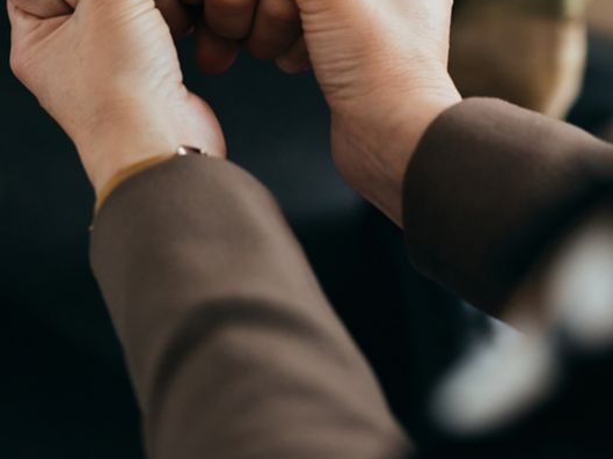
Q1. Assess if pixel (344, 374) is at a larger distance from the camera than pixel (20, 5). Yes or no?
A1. no

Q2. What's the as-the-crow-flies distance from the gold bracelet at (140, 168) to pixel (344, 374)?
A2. Estimated: 13.6 cm.

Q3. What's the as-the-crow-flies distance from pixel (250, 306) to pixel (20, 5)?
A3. About 26.8 cm, straight-line.

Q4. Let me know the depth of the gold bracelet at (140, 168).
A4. I'd say 66.1 cm.

